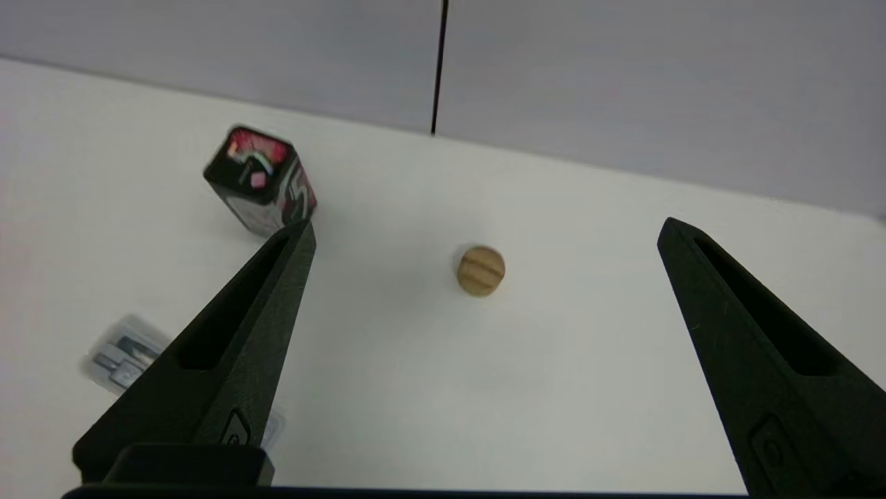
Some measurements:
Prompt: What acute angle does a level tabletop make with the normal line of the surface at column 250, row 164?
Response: 88 degrees

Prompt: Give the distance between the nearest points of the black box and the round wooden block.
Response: 11.2 centimetres

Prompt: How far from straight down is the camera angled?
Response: 22 degrees

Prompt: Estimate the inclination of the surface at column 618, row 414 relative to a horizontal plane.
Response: 0 degrees

